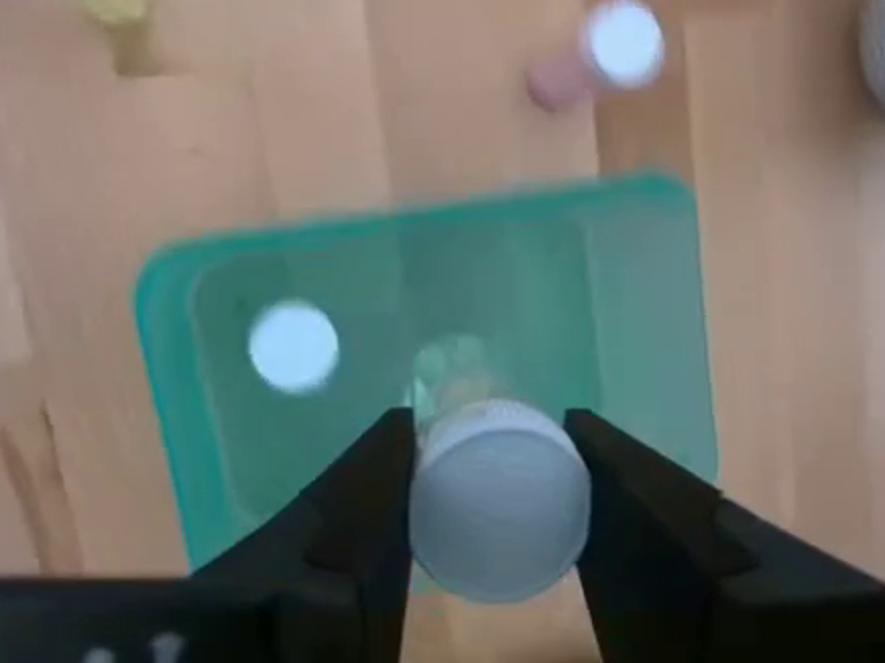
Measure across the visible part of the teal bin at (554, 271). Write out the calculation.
Actual size ≈ 24.3 cm
Edges: (158, 407), (701, 315)
Apparent size = √((701 - 158)² + (407 - 315)²) = 551 px
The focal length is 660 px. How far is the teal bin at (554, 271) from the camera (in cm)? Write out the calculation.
Distance = focal length · actual size / apparent size = 660 · 24.3 / 551 = 29.1 cm
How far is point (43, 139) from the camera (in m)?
0.234
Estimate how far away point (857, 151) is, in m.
0.324
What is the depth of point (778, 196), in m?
0.315
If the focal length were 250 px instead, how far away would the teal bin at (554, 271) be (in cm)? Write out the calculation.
Distance = focal length · actual size / apparent size = 250 · 24.3 / 551 = 11.0 cm
